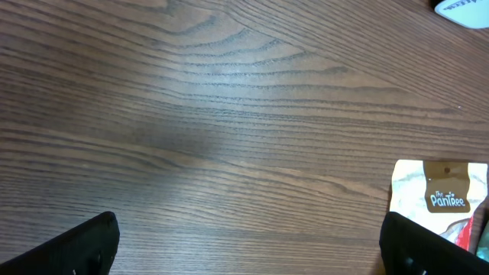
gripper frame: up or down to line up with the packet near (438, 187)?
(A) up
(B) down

(B) down

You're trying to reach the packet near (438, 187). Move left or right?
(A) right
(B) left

(A) right

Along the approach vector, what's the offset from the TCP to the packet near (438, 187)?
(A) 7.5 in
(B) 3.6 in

(A) 7.5 in

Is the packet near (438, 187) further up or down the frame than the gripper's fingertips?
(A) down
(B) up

(B) up

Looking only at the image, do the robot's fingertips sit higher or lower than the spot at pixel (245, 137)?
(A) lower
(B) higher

(A) lower

